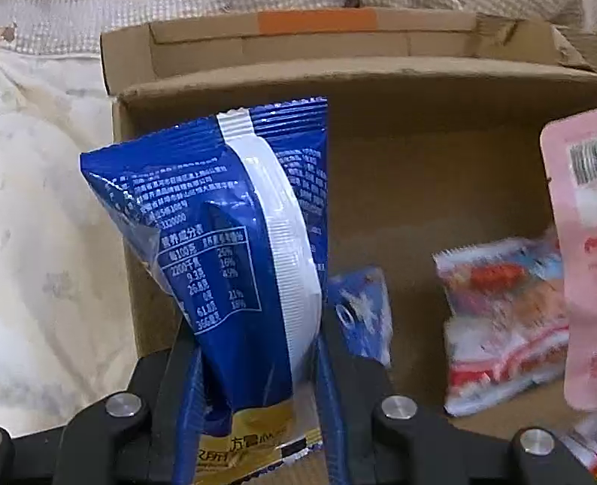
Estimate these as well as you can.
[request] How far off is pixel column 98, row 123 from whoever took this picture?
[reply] 0.36 metres
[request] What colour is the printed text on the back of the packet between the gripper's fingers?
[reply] White
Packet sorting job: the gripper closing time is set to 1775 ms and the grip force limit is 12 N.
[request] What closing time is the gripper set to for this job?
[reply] 1775 ms
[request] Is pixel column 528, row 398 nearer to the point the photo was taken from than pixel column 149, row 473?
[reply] nope
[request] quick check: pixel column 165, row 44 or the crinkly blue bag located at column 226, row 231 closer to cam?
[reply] the crinkly blue bag located at column 226, row 231
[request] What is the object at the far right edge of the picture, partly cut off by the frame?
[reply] It is a pink package with a barcode on it.
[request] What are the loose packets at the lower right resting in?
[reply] They are resting in an open cardboard box.
